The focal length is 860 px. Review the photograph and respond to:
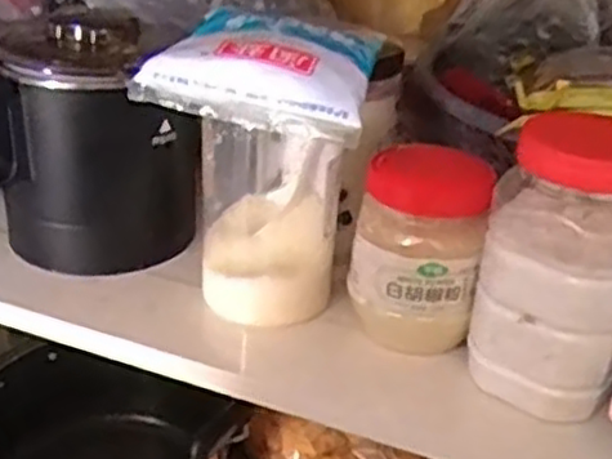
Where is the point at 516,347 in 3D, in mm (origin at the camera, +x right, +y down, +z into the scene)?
(112, 63, 462)

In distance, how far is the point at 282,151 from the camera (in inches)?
22.85

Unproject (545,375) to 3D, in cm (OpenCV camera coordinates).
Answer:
(12.7, 7.7, 45.8)

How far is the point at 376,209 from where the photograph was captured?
1.654 ft

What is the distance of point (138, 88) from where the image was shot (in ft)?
1.44

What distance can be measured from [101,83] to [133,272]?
0.13 meters

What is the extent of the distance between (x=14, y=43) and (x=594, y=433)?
0.43m

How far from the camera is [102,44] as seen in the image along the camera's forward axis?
557 mm

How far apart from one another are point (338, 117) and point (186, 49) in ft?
0.31

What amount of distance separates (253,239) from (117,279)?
3.96 inches

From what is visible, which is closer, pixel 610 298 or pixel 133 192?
pixel 610 298

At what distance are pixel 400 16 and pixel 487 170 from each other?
394 mm

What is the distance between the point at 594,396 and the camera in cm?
46.1

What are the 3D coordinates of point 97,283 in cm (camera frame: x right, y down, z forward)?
(-13.9, 3.6, 57.3)

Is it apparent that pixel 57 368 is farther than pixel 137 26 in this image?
Yes

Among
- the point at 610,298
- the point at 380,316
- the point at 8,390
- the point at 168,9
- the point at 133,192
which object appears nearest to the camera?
the point at 610,298

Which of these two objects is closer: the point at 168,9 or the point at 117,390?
the point at 168,9

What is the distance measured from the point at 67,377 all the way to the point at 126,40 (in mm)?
402

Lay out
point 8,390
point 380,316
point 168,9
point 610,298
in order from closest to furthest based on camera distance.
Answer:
point 610,298 < point 380,316 < point 168,9 < point 8,390

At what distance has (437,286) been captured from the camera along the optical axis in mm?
484

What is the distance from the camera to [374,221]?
50.6cm

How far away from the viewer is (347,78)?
45.6cm

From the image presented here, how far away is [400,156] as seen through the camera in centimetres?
50.5
